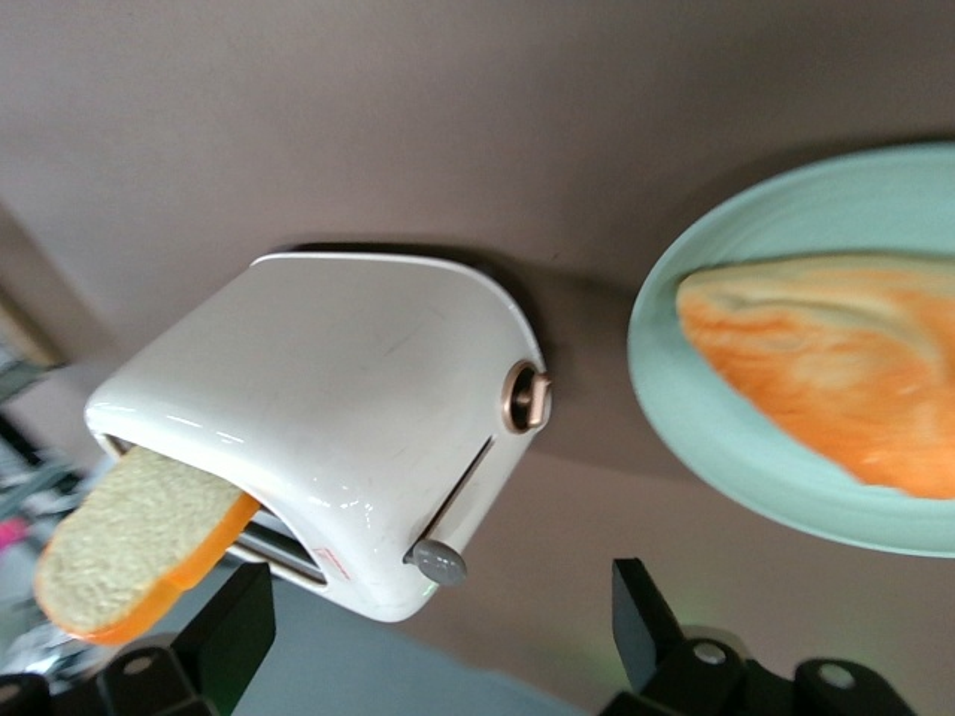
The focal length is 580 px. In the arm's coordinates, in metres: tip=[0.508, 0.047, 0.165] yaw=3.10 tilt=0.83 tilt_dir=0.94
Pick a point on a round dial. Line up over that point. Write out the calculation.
Round dial: at (523, 397)
Going straight down, the gripper lands at: (658, 241)
Error right in the picture ≈ -0.040 m
Error up in the picture ≈ -0.082 m
Picture right, in the arm's axes = (cos(yaw), sin(yaw)) = (cos(3.10), sin(3.10)) = (-0.999, 0.042)
Picture up, in the arm's axes = (-sin(yaw), cos(yaw)) = (-0.042, -0.999)
Move = error right · picture right + error up · picture up = -0.040 · (-0.999, 0.042) + (-0.082) · (-0.042, -0.999) = (0.043, 0.080) m
Goal = tip + move = (0.508, 0.047) + (0.043, 0.080) = (0.551, 0.127) m
Distance to move = √(0.043² + 0.080²) = 0.091 m
Lined up to begin with (within 0.02 m)? 0.091 ≥ 0.02, so no
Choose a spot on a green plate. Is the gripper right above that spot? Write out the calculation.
Green plate: at (716, 433)
Going straight down, the gripper lands at: (658, 241)
Error right in the picture ≈ 0.054 m
Error up in the picture ≈ -0.094 m
Picture right, in the arm's axes = (cos(yaw), sin(yaw)) = (cos(3.10), sin(3.10)) = (-0.999, 0.042)
Picture up, in the arm's axes = (-sin(yaw), cos(yaw)) = (-0.042, -0.999)
Move = error right · picture right + error up · picture up = 0.054 · (-0.999, 0.042) + (-0.094) · (-0.042, -0.999) = (-0.050, 0.096) m
Goal = tip + move = (0.508, 0.047) + (-0.050, 0.096) = (0.458, 0.143) m
Distance to move = √((-0.050)² + 0.096²) = 0.108 m
Lined up (within 0.02 m)? 0.108 ≥ 0.02, so no
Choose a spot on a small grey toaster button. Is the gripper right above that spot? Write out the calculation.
Small grey toaster button: at (440, 561)
Going straight down, the gripper lands at: (658, 241)
Error right in the picture ≈ -0.025 m
Error up in the picture ≈ -0.074 m
Picture right, in the arm's axes = (cos(yaw), sin(yaw)) = (cos(3.10), sin(3.10)) = (-0.999, 0.042)
Picture up, in the arm's axes = (-sin(yaw), cos(yaw)) = (-0.042, -0.999)
Move = error right · picture right + error up · picture up = -0.025 · (-0.999, 0.042) + (-0.074) · (-0.042, -0.999) = (0.028, 0.073) m
Goal = tip + move = (0.508, 0.047) + (0.028, 0.073) = (0.536, 0.120) m
Distance to move = √(0.028² + 0.073²) = 0.078 m
Lined up (within 0.02 m)? 0.078 ≥ 0.02, so no
